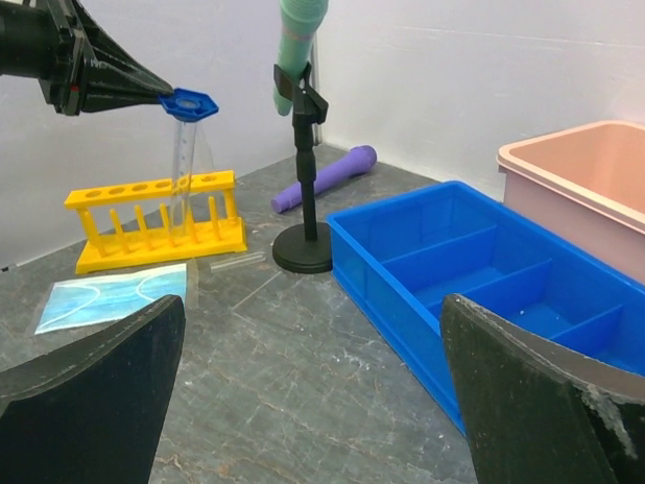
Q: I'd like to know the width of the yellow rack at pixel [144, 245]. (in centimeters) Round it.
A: 11 centimeters.
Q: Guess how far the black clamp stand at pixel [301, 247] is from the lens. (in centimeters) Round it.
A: 61 centimeters.
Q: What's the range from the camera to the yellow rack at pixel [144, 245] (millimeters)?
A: 641 millimeters.
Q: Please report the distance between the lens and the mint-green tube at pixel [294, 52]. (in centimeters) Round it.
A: 47 centimeters.
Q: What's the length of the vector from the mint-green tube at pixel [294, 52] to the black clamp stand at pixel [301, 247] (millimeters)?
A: 248 millimeters.
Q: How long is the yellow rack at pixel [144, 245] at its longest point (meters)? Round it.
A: 0.21 meters.
